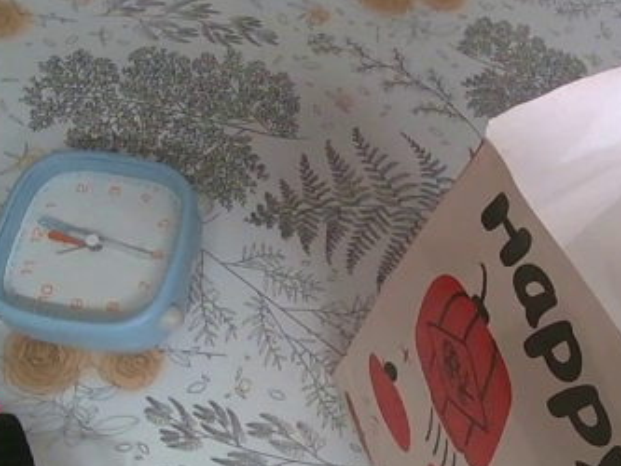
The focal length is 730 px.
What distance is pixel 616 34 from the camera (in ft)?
1.627

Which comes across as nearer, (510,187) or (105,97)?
(510,187)

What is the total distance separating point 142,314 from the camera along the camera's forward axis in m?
0.332

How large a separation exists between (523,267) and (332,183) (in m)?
0.280

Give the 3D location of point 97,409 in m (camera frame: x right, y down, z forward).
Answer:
(-0.101, 0.084, 0.364)

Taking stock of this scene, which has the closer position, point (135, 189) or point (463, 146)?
point (135, 189)

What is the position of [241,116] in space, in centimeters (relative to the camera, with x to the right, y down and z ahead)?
(-4.0, -6.9, 43.1)

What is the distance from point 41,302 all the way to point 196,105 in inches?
5.78

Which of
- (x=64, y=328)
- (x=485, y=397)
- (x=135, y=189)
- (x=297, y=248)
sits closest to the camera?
(x=485, y=397)

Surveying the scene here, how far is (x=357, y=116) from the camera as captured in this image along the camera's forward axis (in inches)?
17.39

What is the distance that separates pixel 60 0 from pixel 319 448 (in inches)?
11.90

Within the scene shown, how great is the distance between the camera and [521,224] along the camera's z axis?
144mm

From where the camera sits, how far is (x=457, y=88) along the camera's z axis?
460 millimetres

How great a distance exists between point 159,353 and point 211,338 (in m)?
0.027

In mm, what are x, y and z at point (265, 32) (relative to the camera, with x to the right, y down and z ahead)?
(-28, -127, 455)

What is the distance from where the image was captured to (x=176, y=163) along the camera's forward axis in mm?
415

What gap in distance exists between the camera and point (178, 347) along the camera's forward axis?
1.243 feet

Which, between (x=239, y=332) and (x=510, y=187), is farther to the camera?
(x=239, y=332)

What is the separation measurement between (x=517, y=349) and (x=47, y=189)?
0.277 m

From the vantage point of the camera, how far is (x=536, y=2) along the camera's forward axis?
1.626 ft

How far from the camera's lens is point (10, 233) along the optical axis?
355mm

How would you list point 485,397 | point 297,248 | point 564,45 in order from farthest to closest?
point 564,45, point 297,248, point 485,397

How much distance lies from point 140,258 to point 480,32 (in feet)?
0.900
